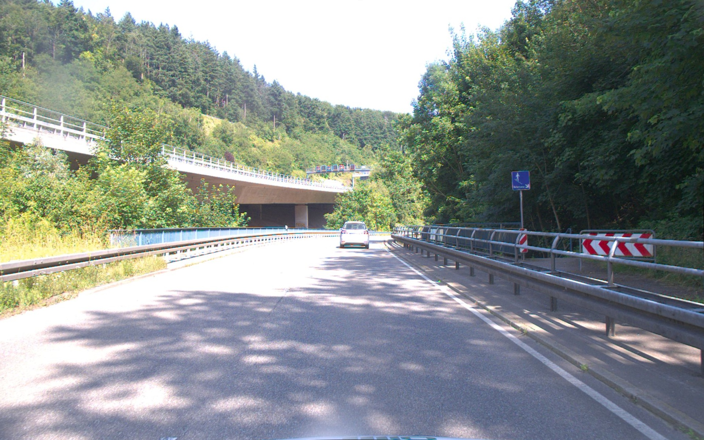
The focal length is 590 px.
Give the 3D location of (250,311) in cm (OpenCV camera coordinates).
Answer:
(-178, 151, 984)

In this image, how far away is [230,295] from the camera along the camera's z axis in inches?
470

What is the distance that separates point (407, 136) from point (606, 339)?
128 ft

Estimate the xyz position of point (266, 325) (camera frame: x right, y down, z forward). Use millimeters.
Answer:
(-1341, 1512, 8640)

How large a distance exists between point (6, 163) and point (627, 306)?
61.0ft

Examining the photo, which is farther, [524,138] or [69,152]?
[69,152]

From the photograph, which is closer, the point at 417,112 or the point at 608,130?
the point at 608,130

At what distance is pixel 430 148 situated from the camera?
45.2 m

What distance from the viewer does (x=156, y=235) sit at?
21.7 meters

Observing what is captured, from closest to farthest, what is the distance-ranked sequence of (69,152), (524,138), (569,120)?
1. (569,120)
2. (524,138)
3. (69,152)

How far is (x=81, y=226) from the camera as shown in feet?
60.4

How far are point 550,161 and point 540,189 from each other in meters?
1.56

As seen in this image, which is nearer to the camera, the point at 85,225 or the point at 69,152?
the point at 85,225

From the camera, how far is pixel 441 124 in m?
42.4

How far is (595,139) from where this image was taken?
2054 cm

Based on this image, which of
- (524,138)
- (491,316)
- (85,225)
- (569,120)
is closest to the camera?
(491,316)

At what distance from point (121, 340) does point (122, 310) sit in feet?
8.42

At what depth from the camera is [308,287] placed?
531 inches

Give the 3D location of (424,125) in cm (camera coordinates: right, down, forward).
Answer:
(538, -696, 4765)

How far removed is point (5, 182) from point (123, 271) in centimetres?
665

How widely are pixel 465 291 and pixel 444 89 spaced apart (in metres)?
33.3

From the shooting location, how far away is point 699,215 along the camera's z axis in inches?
574

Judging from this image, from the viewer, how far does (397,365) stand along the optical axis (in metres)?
6.28
